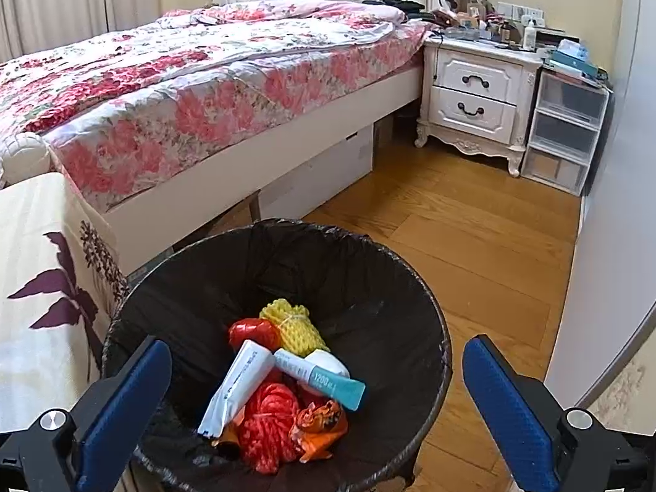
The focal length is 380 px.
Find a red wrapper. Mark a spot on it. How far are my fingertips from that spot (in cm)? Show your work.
Where the fingertips would meet: pixel (321, 342), depth: about 12.9 cm
Red wrapper: pixel (251, 330), depth: about 34.1 cm
Ahead = object depth - fingertip depth = 34.1 - 12.9 = 21.2 cm
Right of the fingertips: about -6.3 cm
Down from the fingertips: about 5.0 cm
Straight-line distance = sqrt(ahead^2 + right^2 + down^2) = sqrt(21.2^2 + (-6.3)^2 + 5.0^2) = 22.7 cm
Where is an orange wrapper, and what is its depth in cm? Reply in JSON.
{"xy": [320, 424], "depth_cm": 27.2}
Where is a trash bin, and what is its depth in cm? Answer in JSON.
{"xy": [415, 307], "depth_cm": 31.1}
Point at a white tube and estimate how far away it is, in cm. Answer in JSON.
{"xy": [236, 387], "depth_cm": 29.6}
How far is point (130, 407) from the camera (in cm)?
7.8
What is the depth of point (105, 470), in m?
0.061
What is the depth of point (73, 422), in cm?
6.3
